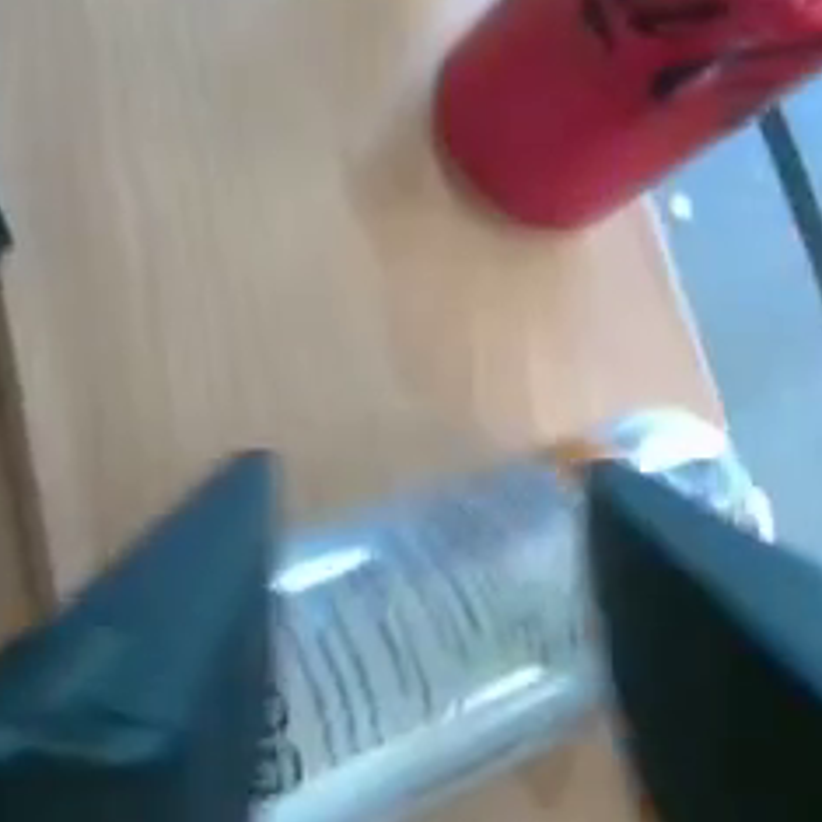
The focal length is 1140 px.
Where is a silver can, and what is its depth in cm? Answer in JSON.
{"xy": [438, 673], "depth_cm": 20.2}
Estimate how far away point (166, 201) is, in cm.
27.1
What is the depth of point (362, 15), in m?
0.321
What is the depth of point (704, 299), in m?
1.686
